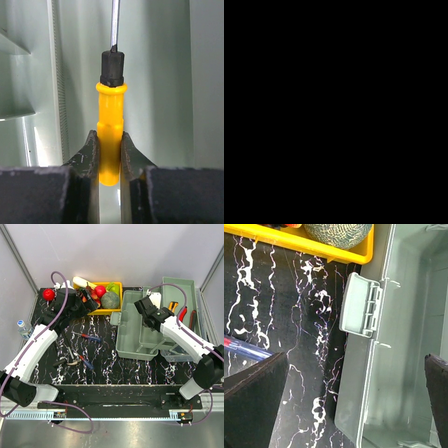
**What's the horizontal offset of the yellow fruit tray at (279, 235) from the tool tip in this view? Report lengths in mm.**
left 111 millimetres

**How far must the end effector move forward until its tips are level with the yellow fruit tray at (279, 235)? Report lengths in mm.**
about 246 millimetres

